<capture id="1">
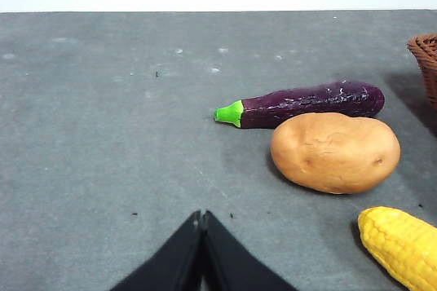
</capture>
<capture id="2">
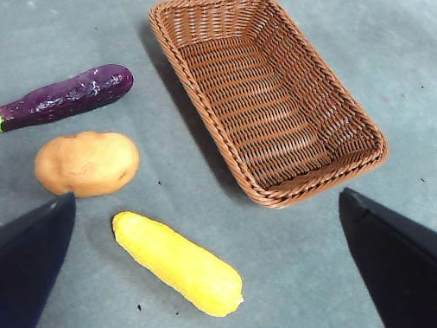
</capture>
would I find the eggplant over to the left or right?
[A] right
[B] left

B

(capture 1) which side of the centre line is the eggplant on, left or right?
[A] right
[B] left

A

